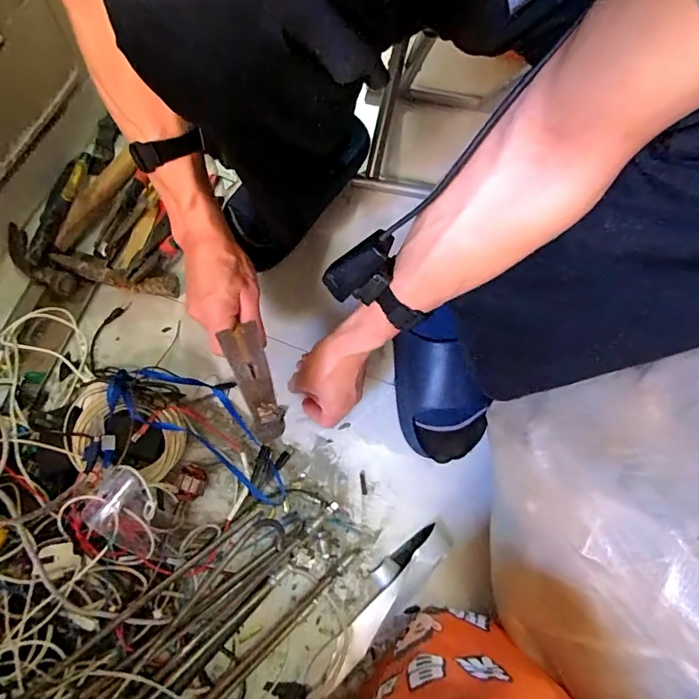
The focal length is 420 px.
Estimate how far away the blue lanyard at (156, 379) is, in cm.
52.1
